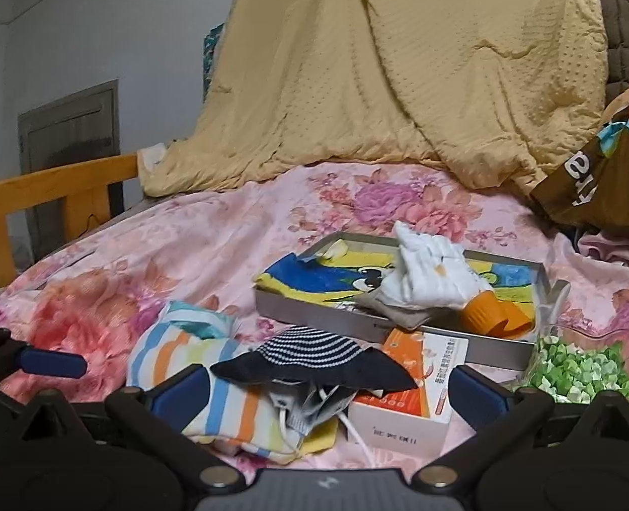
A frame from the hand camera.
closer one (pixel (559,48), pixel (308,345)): Pixel (308,345).
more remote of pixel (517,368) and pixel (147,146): Pixel (147,146).
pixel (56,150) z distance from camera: 62.6 in.
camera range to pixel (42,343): 10.3 in.
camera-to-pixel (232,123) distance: 40.7 in.
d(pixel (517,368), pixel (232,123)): 38.5 in.
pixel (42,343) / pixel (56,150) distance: 73.2 in.
